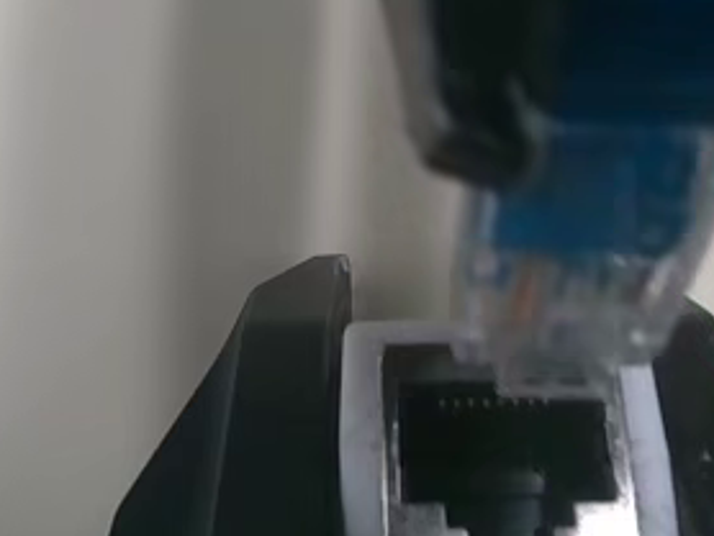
(1) If you stretched a string from the spot at 576,527 straight to the spot at 258,355, how long would it be in millimeters?
Solution: 25
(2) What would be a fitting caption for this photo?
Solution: A network cable's clear plug hovers close to a port during a robotic gripping task.
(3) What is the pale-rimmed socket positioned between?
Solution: Two dark gripper fingers
(4) I'd like to know the distance between the point located at 502,483 and the spot at 32,11. (Unit: millimeters)
Solution: 85
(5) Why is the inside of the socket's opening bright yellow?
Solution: It isn't yellow; the inside of the opening is dark, nearly black.
(6) which of the point located at 502,483 and the spot at 245,11 does the camera see from farther away
Solution: spot at 245,11
